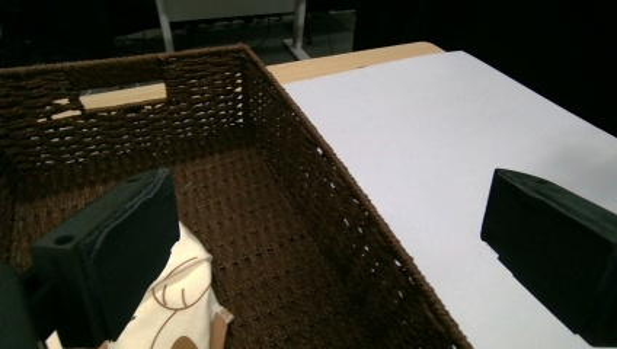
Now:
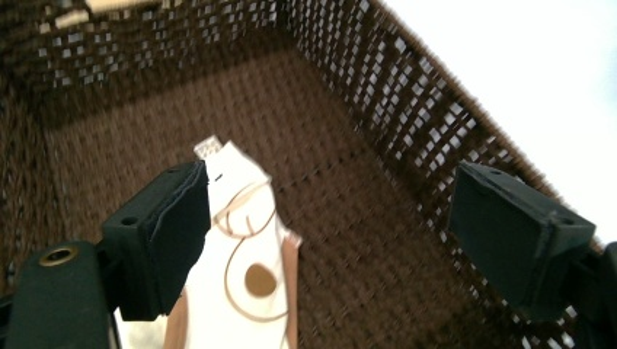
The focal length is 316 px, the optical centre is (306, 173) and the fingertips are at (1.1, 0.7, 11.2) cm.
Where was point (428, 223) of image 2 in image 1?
[355, 305]
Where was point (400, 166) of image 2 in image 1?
[329, 251]
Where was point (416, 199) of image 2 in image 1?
[343, 282]
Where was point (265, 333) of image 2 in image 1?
out of view
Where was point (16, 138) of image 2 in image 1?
out of view
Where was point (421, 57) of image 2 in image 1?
[331, 161]
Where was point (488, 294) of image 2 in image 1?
out of view
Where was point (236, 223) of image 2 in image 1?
[171, 295]
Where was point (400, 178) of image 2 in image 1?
[330, 262]
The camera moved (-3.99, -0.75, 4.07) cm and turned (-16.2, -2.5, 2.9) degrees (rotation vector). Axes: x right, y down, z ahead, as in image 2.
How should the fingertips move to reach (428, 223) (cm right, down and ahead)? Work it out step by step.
Match in image 1: (355, 305)
Lens distortion: small
Without the rotation = (355, 305) rotated by (16.2, 2.5, -2.9) degrees = (369, 207)
Disparity in x = 369 - 428 = -59 px
Pixels from centre = 369 - 306 = 63 px
Depth = (focal length * move right - pixels from centre * move ahead) / disparity = (316 * (-3.99) - 63 * 4.07) / (-59) = (-1260.84 - 256.41) / (-59) = -1517.25 / (-59) = 25.7 cm
Right of the camera = (x - centre x) * depth / focal length = (428 - 306) * 25.7 / 316 = 9.9 cm
Down from the camera = (y - centre y) * depth / focal length = (223 - 173) * 25.7 / 316 = 4.1 cm
From the fingertips = (right, down, depth) - fingertips = (9.9, 4.1, 25.7) - (1.1, 0.7, 11.2) = (8.8, 3.4, 14.5) cm
Between the fingers? no
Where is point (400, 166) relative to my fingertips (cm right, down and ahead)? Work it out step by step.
Match in image 1: (329, 251)
Lens distortion: small
Without the rotation = (329, 251) rotated by (16.2, 2.5, -2.9) degrees = (344, 159)
Disparity in x = 344 - 400 = -56 px
Pixels from centre = 344 - 306 = 38 px
Depth = (focal length * move right - pixels from centre * move ahead) / disparity = (316 * (-3.99) - 38 * 4.07) / (-56) = (-1260.84 - 154.66) / (-56) = -1415.5 / (-56) = 25.3 cm
Right of the camera = (x - centre x) * depth / focal length = (400 - 306) * 25.3 / 316 = 7.5 cm
Down from the camera = (y - centre y) * depth / focal length = (166 - 173) * 25.3 / 316 = -0.6 cm
From the fingertips = (right, down, depth) - fingertips = (7.5, -0.6, 25.3) - (1.1, 0.7, 11.2) = (6.4, -1.3, 14.1) cm
Between the fingers? no
